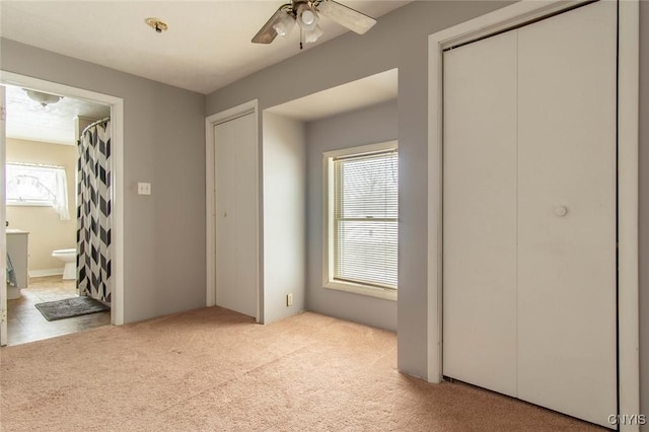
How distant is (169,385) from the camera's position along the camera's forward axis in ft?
7.01

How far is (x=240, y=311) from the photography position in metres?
3.67

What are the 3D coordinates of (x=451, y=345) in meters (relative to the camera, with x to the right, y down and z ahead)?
(0.82, 0.83, 2.17)

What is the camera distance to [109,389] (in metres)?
2.09

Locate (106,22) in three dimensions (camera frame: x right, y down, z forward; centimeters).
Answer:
(-158, -141, 246)

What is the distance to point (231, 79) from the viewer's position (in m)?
3.54

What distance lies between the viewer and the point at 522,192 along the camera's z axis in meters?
1.90

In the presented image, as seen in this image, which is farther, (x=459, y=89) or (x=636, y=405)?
(x=459, y=89)

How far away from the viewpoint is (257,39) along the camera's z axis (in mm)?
2051

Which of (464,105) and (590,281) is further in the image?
(464,105)

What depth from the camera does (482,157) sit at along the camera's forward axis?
2.03 m

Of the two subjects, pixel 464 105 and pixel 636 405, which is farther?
pixel 464 105

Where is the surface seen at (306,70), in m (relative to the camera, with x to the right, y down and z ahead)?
(-0.15, -1.24, 2.88)

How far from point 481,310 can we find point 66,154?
7333 mm

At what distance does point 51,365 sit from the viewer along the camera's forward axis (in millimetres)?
2422

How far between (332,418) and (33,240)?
6.57 meters

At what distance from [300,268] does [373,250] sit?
2.88 feet

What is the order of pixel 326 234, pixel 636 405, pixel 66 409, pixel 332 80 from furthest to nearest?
pixel 326 234 > pixel 332 80 > pixel 66 409 > pixel 636 405

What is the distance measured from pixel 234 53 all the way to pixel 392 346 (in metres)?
2.81

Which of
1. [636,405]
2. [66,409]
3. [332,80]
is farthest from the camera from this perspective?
[332,80]

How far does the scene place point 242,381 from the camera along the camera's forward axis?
2189 millimetres

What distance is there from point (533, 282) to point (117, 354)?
294cm

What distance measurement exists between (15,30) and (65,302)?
3.06 meters
